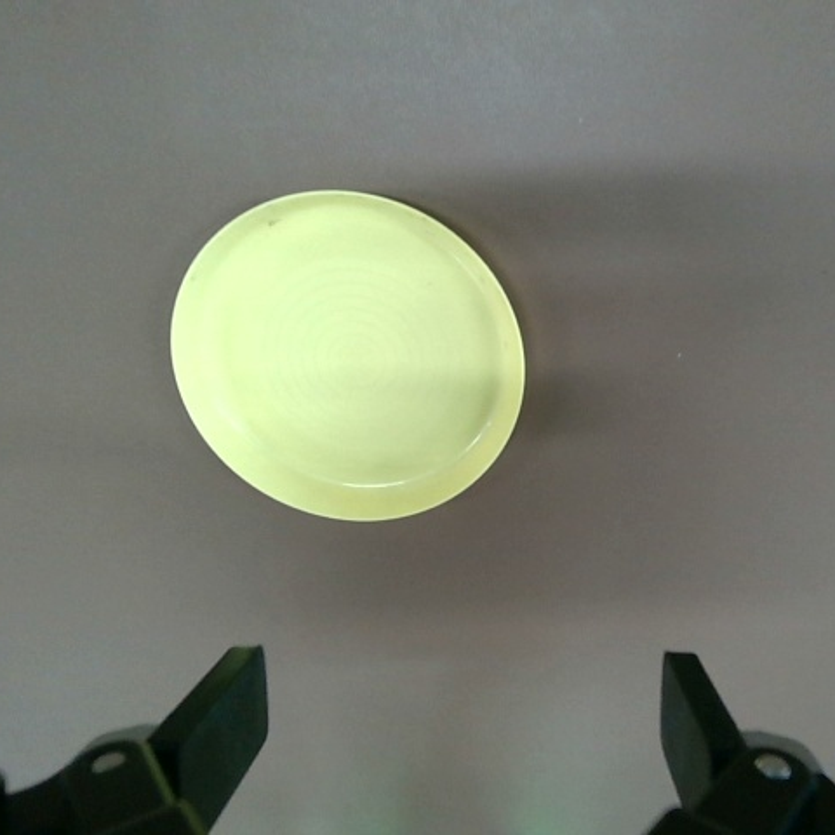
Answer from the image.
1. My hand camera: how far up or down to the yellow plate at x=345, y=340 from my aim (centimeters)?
Up 7.9 cm.
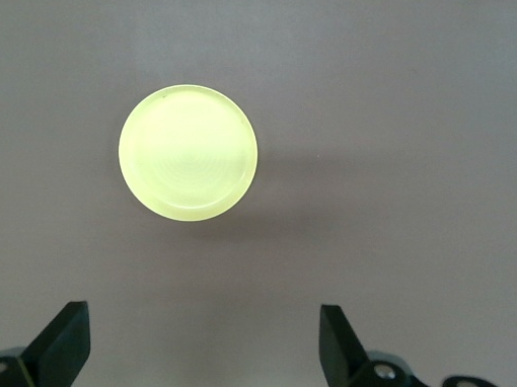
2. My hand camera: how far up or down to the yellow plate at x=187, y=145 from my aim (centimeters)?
Up 4.9 cm.
